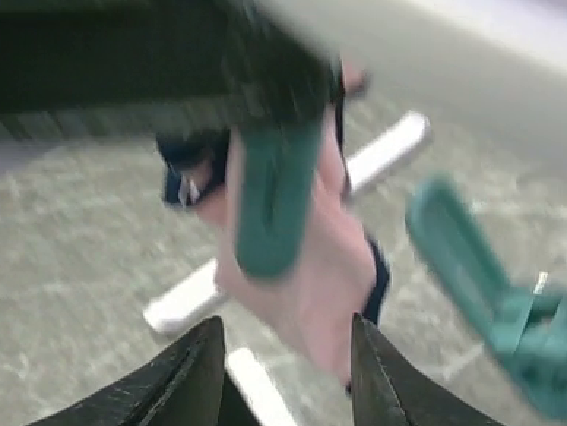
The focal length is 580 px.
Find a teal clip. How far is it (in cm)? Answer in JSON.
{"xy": [282, 157], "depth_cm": 11.2}
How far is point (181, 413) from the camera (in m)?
0.102
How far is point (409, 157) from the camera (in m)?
0.649
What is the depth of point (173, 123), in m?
0.102
